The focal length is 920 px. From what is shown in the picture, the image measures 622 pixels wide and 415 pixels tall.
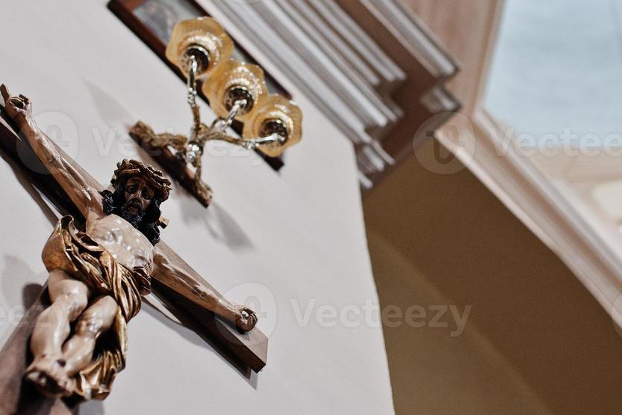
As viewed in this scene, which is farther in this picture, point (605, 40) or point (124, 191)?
point (605, 40)

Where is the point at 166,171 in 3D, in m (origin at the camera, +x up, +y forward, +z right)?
(0.12, 3.09, -0.49)

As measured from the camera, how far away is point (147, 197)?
2277mm

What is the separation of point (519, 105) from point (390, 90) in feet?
18.0

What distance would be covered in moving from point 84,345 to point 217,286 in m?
1.08

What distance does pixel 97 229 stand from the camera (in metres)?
2.16

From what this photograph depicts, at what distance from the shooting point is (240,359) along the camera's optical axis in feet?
8.66

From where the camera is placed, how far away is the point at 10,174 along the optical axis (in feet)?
7.75

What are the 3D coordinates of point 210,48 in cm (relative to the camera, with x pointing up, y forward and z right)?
(56, 325, -36)

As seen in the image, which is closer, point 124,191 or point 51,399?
point 51,399

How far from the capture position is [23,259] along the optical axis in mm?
2190

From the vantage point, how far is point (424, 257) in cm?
650

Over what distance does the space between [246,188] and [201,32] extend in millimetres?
629

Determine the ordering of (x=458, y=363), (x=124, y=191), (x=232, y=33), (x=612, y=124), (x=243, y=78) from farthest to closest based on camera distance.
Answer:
(x=612, y=124)
(x=458, y=363)
(x=232, y=33)
(x=243, y=78)
(x=124, y=191)

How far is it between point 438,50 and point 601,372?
8.72ft

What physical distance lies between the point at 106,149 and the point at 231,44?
27.0 inches

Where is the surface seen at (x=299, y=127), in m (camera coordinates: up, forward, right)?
(0.30, 3.42, -0.04)

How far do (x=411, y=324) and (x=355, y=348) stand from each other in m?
3.01

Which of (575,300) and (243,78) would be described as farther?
(575,300)

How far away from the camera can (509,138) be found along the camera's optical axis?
24.6 feet

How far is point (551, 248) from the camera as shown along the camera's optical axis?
6303mm

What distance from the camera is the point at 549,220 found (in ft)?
23.5

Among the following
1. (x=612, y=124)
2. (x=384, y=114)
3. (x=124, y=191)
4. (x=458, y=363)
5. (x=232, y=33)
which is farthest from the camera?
(x=612, y=124)
